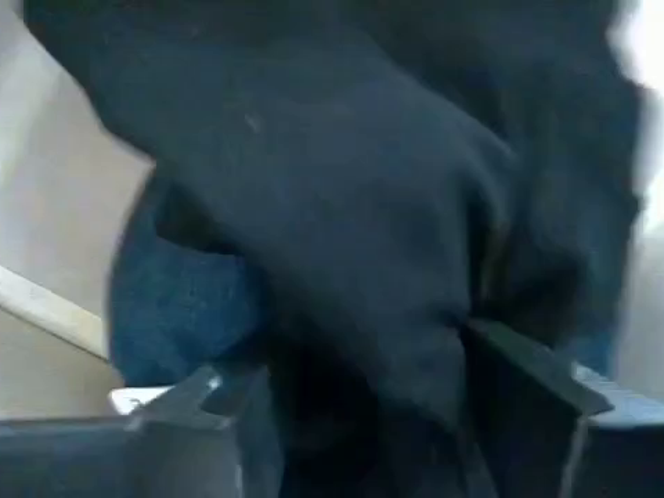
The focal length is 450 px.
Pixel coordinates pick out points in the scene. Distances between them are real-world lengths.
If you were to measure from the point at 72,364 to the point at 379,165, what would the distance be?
0.177 m

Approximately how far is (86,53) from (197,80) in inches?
1.24

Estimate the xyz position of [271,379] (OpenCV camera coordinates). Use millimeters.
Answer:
(-10, 22, 75)

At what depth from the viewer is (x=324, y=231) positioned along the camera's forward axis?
0.094 m

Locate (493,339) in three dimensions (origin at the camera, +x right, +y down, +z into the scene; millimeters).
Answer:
(31, 17, 85)

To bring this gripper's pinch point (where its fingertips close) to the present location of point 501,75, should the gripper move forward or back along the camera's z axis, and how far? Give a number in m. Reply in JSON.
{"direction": "forward", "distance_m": 0.020}

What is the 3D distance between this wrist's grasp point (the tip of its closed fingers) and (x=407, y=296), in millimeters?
18

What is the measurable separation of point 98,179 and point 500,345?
0.591ft

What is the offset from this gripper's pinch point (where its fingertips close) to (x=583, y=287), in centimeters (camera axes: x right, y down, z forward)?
(5.1, -0.9, 0.3)

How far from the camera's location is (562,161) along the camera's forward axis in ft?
0.412

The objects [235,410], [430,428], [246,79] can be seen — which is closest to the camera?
[235,410]

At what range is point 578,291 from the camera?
112mm

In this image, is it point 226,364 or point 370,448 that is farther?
point 370,448

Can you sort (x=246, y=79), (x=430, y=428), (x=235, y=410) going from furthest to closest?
(x=246, y=79), (x=430, y=428), (x=235, y=410)

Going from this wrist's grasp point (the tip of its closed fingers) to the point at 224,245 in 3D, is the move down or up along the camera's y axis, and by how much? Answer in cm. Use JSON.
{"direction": "up", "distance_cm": 1.9}

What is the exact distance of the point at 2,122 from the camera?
0.183m

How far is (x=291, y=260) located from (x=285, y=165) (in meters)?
0.022

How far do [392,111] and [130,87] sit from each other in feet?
0.205

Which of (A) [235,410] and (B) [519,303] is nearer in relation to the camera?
(A) [235,410]

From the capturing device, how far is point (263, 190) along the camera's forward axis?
95 mm

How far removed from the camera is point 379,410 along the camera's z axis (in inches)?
3.49

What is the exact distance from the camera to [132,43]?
113mm

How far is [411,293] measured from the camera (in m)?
0.094

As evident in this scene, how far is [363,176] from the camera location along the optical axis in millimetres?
98

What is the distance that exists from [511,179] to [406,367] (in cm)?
5.9

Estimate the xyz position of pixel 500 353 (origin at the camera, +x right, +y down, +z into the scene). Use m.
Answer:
(0.030, 0.019, 0.080)

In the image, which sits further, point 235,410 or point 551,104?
point 551,104
